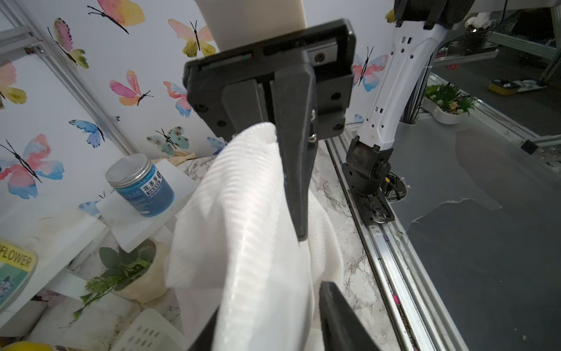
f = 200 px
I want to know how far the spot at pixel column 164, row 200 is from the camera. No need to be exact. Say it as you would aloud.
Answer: thirty-four centimetres
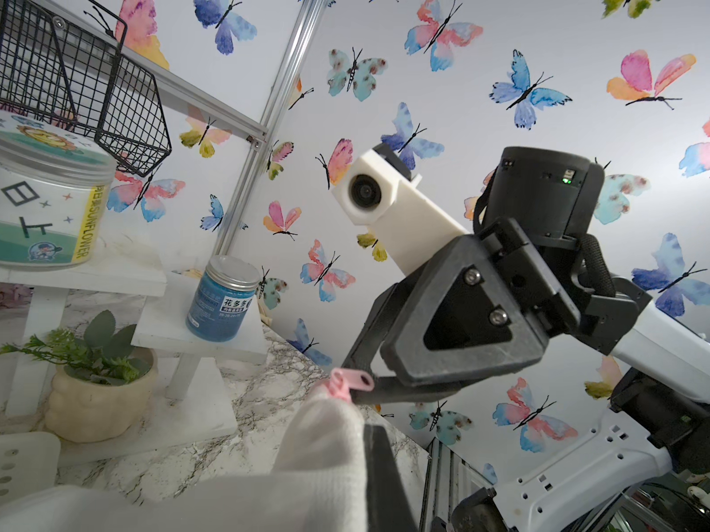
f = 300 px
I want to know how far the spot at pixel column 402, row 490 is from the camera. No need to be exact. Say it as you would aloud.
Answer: seven centimetres
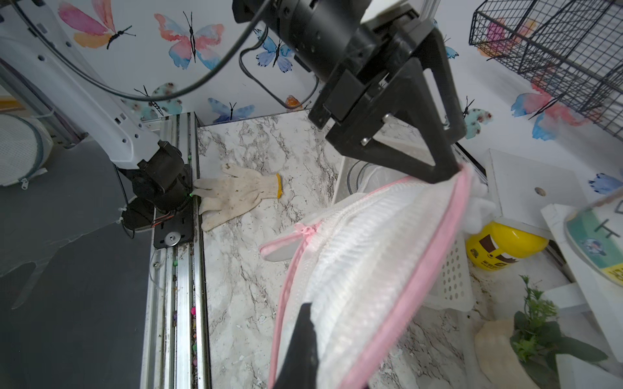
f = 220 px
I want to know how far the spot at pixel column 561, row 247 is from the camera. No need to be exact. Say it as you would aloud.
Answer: twenty-four centimetres
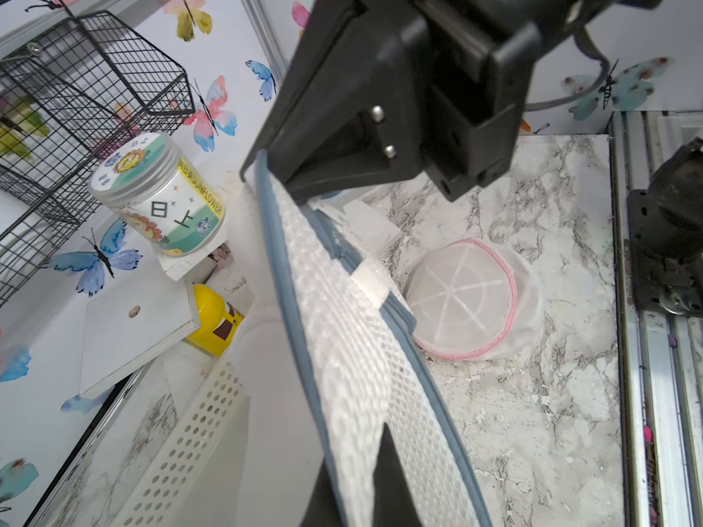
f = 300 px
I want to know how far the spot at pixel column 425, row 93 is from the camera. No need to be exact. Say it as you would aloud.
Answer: ten centimetres
